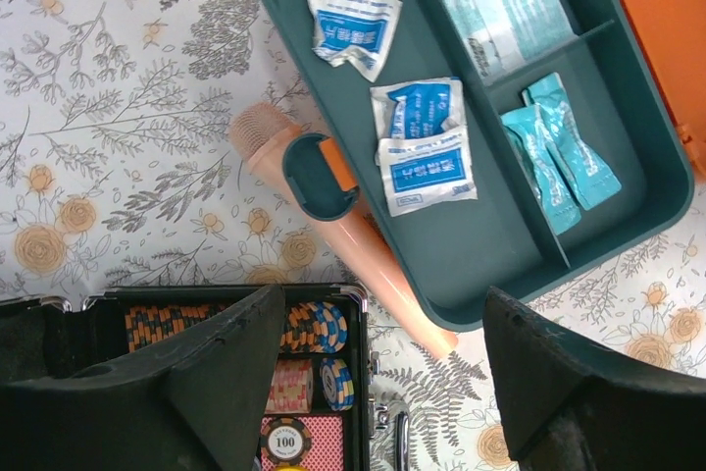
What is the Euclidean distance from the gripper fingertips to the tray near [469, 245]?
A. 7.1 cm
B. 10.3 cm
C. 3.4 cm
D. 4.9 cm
B
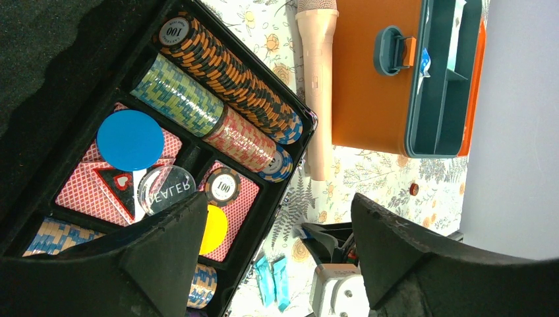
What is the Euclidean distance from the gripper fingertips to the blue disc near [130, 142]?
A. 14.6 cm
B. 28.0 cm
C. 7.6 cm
A
